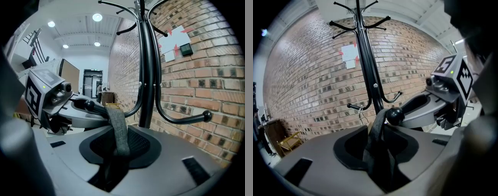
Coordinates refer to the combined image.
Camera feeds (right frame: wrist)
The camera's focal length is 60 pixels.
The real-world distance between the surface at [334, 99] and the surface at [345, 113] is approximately 17cm.
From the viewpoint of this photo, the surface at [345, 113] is 52cm away.
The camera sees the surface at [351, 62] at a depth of 50cm.
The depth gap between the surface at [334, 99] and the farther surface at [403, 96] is 14cm.
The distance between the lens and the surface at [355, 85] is 53cm.
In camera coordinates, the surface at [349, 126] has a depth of 54cm.
